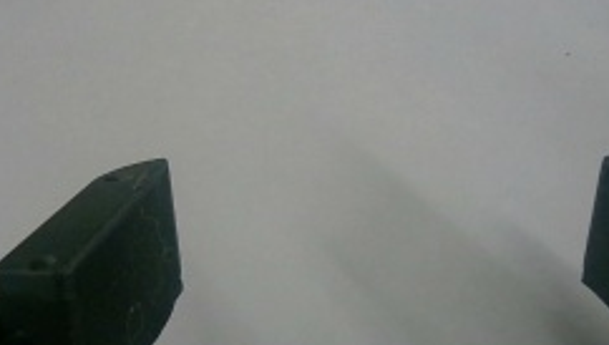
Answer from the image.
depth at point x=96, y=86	8 inches
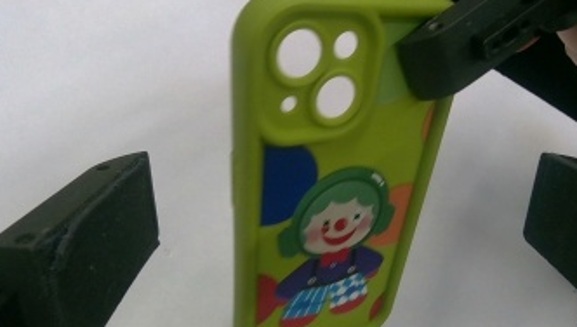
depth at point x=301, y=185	5 inches
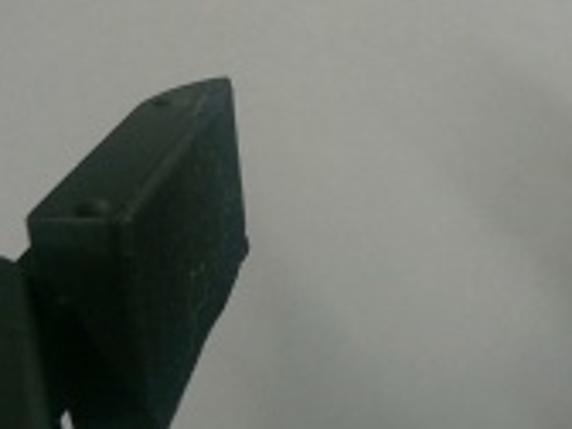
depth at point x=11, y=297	3 inches
